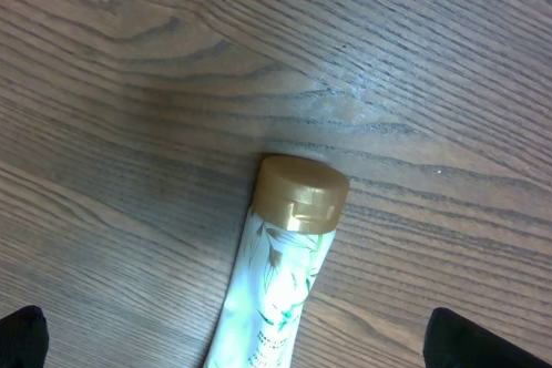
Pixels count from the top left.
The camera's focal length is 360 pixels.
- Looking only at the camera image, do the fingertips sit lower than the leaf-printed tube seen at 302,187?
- yes
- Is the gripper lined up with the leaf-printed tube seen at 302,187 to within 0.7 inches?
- no
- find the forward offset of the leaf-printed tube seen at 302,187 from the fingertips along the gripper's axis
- 8.6 centimeters
